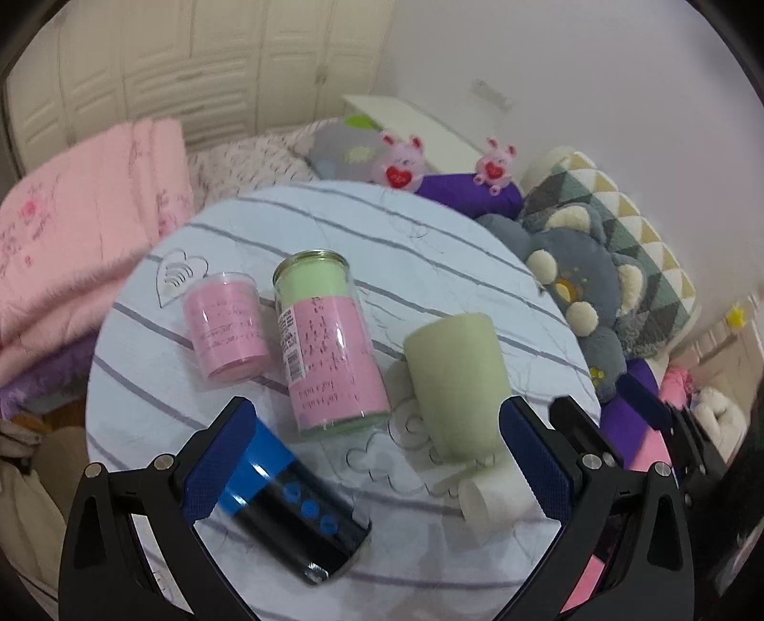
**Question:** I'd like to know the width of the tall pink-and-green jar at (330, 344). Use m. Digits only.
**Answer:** 0.06

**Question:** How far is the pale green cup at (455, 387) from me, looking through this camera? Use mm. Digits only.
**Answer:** 194

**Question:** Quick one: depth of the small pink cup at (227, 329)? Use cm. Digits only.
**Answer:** 18

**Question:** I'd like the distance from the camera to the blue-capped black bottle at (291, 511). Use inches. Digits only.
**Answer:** 5

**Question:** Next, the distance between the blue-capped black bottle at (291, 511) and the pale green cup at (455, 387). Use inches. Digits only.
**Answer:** 5

